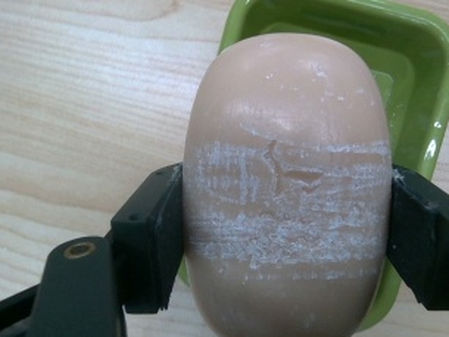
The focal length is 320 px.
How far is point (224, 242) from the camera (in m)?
0.071
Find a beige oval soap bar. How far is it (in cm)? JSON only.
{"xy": [287, 161], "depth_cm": 6.4}
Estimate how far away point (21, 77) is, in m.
0.165
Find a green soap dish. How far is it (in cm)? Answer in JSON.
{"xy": [402, 40], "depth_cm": 12.8}
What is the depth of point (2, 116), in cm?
16.6
